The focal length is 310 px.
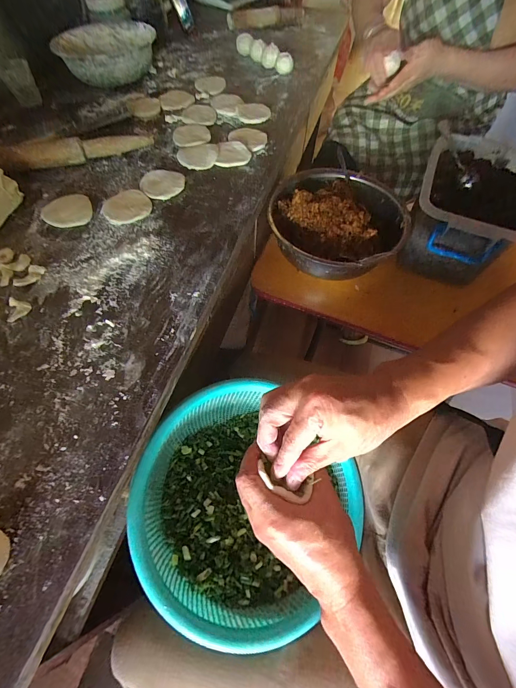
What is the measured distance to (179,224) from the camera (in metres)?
0.479

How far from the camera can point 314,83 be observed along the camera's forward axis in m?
0.818

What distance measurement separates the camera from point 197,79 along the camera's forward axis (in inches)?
29.47

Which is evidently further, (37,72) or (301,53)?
(301,53)

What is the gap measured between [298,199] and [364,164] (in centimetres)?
31.2

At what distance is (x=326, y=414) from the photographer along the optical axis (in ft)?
0.800

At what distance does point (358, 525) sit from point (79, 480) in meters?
0.328

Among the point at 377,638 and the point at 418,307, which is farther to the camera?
the point at 418,307

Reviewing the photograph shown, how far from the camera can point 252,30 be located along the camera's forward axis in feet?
3.219

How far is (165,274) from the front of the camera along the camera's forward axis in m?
0.422

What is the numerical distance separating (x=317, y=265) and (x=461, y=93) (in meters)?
0.652

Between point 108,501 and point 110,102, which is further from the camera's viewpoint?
point 110,102

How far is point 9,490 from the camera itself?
0.281 m

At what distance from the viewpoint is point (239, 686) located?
0.313 meters

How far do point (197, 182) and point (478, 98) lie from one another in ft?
2.584

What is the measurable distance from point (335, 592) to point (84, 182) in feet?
2.161

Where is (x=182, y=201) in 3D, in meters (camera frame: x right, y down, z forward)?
(-0.124, -0.235, 0.507)

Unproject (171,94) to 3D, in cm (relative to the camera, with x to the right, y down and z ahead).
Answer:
(-19.8, -57.2, 70.3)

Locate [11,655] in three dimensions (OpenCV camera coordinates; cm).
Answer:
(-18.5, 23.3, 22.9)

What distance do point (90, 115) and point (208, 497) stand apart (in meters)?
0.788

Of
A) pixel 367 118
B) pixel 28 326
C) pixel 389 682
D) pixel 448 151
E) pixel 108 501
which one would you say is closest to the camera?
pixel 389 682

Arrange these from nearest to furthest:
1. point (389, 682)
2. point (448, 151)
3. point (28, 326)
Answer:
point (389, 682)
point (28, 326)
point (448, 151)

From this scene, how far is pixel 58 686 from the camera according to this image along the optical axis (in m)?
0.471
